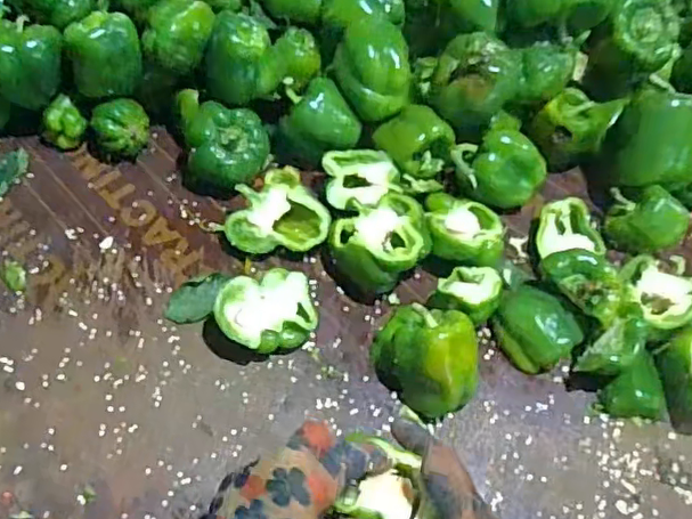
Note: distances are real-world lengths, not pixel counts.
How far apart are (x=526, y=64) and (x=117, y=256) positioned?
400mm

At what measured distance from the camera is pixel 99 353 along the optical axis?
1.631 ft

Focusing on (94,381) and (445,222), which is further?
(445,222)

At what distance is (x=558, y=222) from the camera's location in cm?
60.1

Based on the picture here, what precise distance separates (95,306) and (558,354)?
1.243 feet

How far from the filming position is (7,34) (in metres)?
0.536

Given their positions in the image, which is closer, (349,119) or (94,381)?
(94,381)

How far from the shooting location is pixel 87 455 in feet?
1.483

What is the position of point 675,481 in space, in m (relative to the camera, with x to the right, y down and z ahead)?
(0.248, 0.171, 0.512)

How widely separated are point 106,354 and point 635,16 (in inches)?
21.34

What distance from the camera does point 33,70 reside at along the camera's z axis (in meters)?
0.554

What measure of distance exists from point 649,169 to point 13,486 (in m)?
0.575

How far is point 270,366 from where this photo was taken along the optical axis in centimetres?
51.4

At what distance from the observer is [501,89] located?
59.2 cm

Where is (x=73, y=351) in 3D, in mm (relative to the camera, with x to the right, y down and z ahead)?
(-220, 74, 494)

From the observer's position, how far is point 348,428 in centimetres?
49.7

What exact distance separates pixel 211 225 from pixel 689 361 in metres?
0.398

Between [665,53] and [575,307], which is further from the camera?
[665,53]

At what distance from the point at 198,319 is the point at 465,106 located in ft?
0.974

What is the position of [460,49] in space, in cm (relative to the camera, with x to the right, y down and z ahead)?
(9.6, -18.1, 59.5)

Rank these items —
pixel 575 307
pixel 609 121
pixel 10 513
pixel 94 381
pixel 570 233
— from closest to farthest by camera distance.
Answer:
pixel 10 513 → pixel 94 381 → pixel 575 307 → pixel 570 233 → pixel 609 121

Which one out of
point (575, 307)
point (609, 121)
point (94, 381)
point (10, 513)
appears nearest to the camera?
point (10, 513)

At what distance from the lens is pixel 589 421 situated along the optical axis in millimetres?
529
